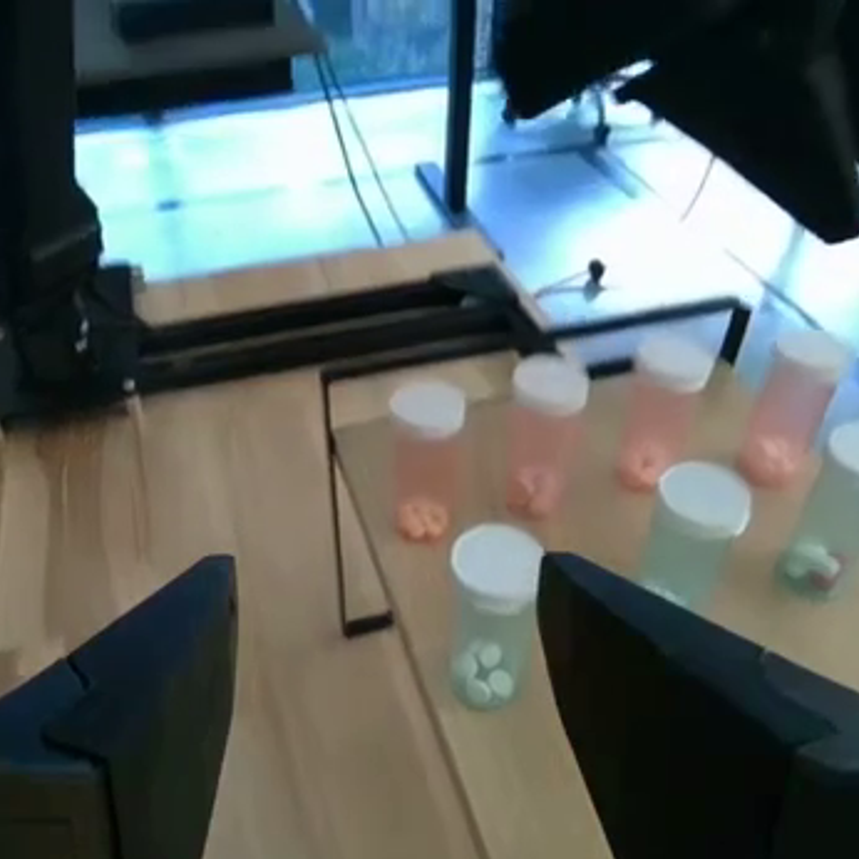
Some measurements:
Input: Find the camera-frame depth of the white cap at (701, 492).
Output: about 24.2 centimeters
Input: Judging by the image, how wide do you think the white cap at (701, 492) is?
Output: about 2.6 centimeters
